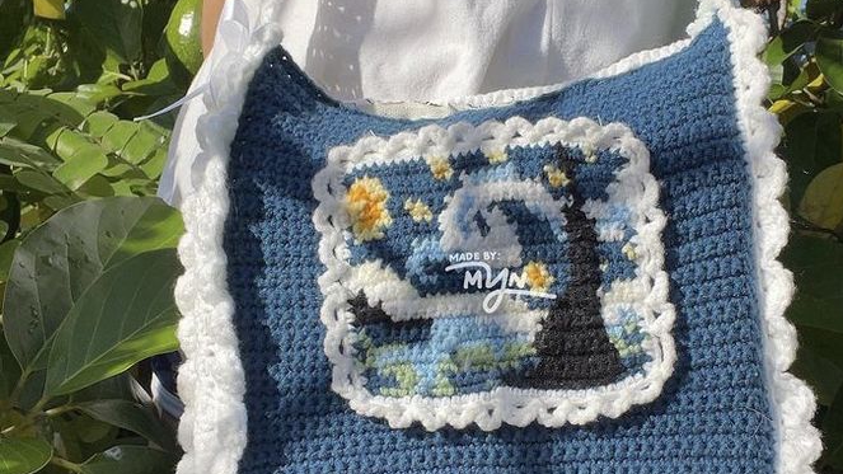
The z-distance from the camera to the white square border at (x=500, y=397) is 66.1 cm.
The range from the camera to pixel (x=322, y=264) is 67.6 cm.
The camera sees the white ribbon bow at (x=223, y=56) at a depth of 70.4 cm.
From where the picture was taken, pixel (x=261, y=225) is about 68.3 cm away.
